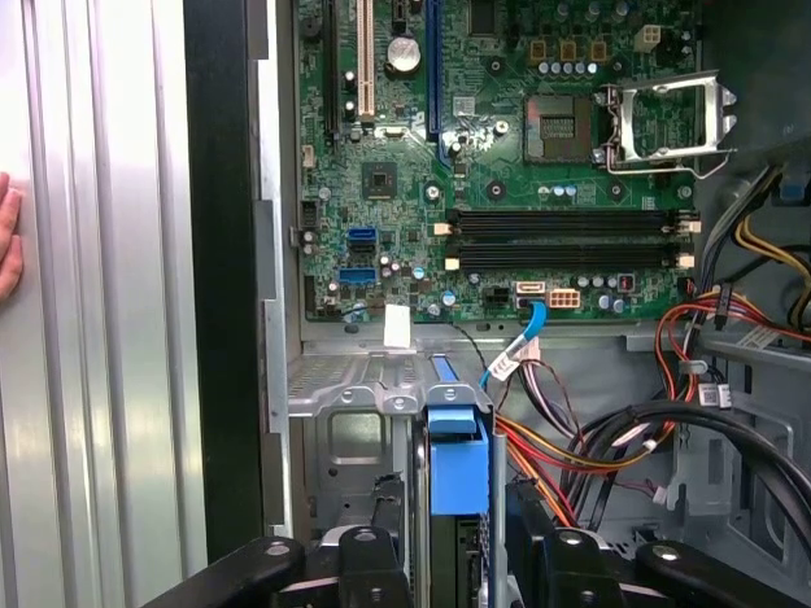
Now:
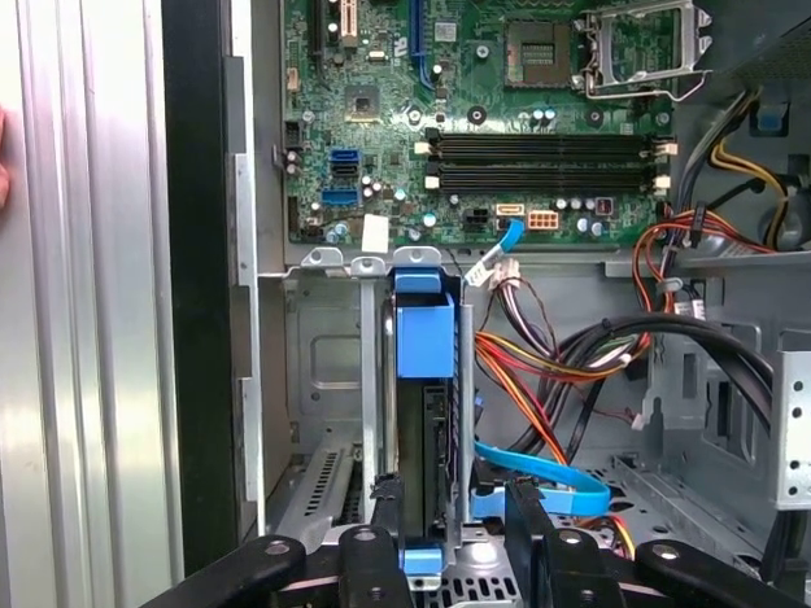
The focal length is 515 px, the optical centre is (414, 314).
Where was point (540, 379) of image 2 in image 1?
[562, 470]
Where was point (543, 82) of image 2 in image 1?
[563, 156]
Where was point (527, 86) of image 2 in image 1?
[547, 160]
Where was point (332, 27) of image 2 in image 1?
[349, 105]
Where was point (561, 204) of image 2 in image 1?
[582, 282]
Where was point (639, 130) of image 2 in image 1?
[661, 204]
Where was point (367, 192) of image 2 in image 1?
[386, 272]
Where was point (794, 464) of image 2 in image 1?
out of view
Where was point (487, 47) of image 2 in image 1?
[506, 122]
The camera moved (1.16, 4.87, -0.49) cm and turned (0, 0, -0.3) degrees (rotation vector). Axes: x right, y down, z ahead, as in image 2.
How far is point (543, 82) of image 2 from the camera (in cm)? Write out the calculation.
Match in image 1: (563, 156)
Lens distortion: small
Without the rotation = (563, 156) rotated by (0, 0, 0.3) degrees = (564, 157)
Disparity in y = 157 − 82 = 75 px
Pixels from centre = 157 − 314 = -157 px
Depth = (focal length × move down − pixels from centre × move ahead) ÷ disparity = (515 × 4.87 − (-157) × (-0.49)) ÷ 75 = (2508.05 − 76.93) ÷ 75 = 2431.12 ÷ 75 = 32.4 cm
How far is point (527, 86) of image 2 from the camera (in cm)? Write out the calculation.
Match in image 1: (547, 160)
Lens distortion: small
Without the rotation = (547, 160) rotated by (0, 0, 0.3) degrees = (548, 161)
Disparity in y = 161 − 86 = 75 px
Pixels from centre = 161 − 314 = -153 px
Depth = (focal length × move down − pixels from centre × move ahead) ÷ disparity = (515 × 4.87 − (-153) × (-0.49)) ÷ 75 = (2508.05 − 74.97) ÷ 75 = 2433.08 ÷ 75 = 32.4 cm
